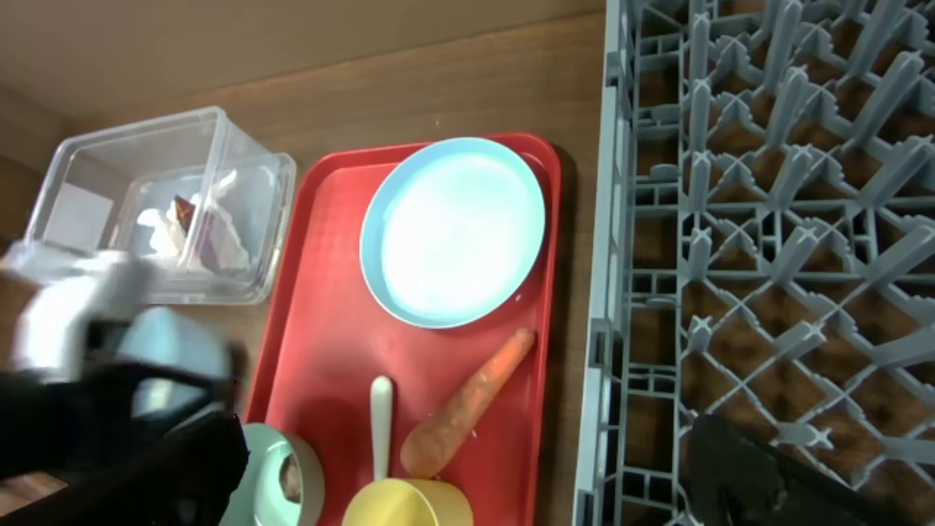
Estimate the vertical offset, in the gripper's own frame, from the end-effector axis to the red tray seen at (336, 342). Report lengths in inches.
Down by 7.7 inches.
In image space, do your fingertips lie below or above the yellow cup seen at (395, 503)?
Above.
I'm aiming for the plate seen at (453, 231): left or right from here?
Left.
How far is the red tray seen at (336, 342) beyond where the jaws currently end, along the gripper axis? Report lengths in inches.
12.6 inches.
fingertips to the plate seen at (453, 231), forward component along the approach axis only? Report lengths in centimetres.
34.5 centimetres.
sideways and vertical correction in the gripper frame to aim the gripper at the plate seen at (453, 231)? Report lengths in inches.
Left by 0.4 inches, then down by 3.5 inches.
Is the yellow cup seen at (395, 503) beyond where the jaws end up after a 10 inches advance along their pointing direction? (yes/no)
No.
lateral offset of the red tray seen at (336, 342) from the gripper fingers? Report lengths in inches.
Left by 5.0 inches.
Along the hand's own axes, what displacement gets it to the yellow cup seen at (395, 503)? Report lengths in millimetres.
Left by 48 millimetres, then down by 220 millimetres, then forward by 158 millimetres.
